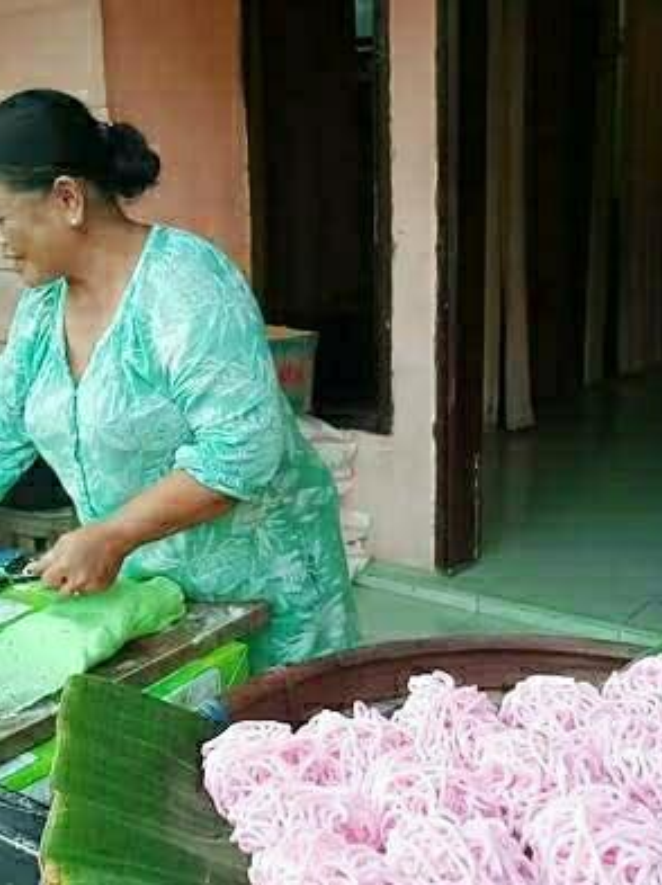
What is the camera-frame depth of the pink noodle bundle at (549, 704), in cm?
103.3
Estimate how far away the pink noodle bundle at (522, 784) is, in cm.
91.1
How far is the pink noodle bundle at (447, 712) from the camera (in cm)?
101.1
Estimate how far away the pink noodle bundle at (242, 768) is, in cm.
97.7
